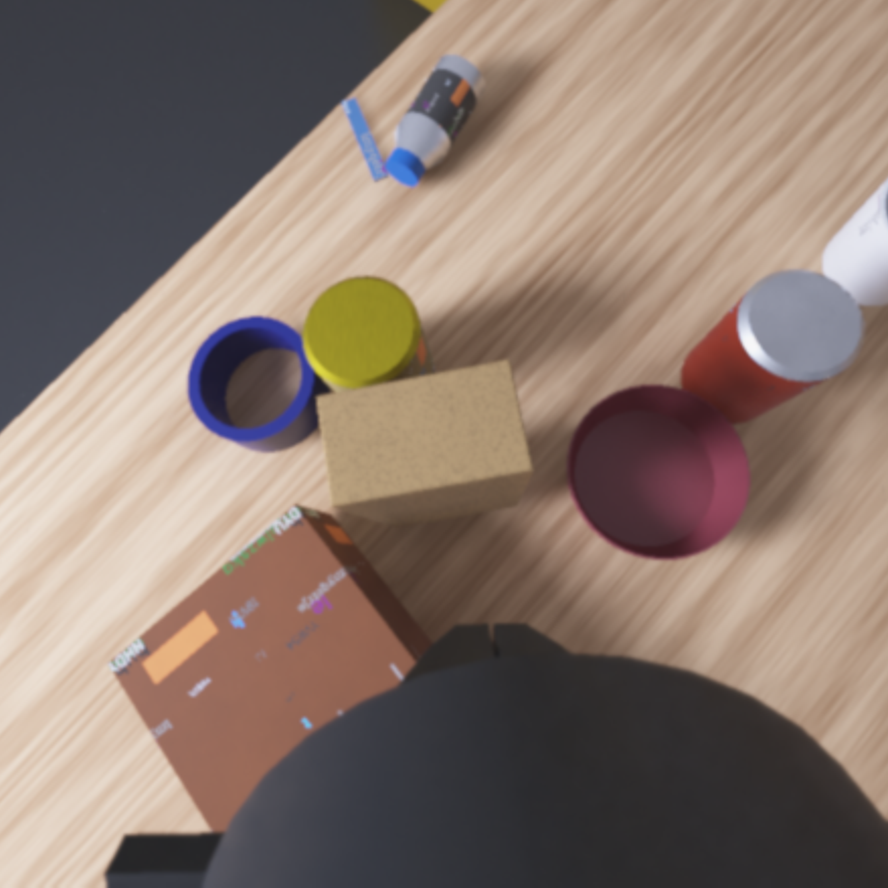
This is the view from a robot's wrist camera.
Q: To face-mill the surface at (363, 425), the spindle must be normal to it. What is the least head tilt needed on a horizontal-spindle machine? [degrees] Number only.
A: 90
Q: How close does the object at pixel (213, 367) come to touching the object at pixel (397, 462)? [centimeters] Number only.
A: 5.9
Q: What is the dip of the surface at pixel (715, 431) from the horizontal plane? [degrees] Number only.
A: 78
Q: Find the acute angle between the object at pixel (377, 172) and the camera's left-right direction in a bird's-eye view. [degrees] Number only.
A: 69
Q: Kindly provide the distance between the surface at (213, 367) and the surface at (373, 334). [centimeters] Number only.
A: 15.7
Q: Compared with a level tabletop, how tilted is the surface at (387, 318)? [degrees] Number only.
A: 0
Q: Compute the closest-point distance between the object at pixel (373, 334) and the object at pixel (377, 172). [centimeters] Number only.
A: 13.6
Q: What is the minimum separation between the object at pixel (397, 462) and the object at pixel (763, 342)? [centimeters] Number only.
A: 13.4
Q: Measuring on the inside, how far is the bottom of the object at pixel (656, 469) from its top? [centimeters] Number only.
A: 3.8
